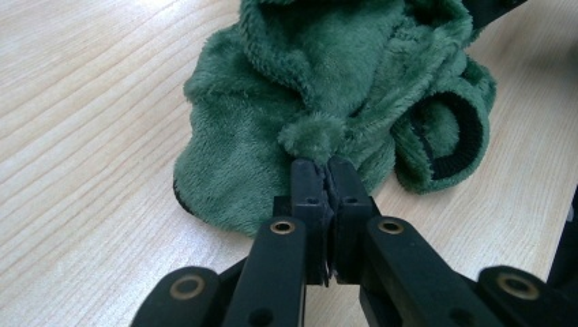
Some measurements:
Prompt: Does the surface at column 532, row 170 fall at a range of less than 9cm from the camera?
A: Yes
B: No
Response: B: No

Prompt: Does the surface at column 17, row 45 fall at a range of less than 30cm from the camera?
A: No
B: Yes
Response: B: Yes

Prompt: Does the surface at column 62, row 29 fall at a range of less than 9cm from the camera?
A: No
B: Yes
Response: A: No

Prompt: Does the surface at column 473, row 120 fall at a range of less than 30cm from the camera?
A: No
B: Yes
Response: B: Yes

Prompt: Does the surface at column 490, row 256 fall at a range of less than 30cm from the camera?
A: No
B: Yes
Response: B: Yes

